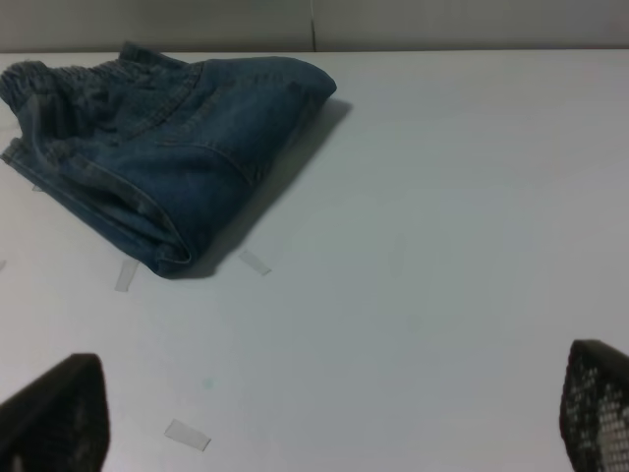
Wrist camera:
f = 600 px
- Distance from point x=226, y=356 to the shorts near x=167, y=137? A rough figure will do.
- I'd say 20 centimeters.
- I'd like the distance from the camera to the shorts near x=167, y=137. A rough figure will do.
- Approximately 50 centimeters.
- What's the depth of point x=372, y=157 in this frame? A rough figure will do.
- Around 53 centimeters.
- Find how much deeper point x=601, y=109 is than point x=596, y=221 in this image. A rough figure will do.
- Point x=601, y=109 is farther by 9 centimeters.
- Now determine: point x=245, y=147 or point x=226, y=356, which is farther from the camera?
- That would be point x=245, y=147.
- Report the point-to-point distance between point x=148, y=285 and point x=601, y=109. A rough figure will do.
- Straight line: 44 centimeters.
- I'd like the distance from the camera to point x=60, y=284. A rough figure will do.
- Approximately 46 centimeters.
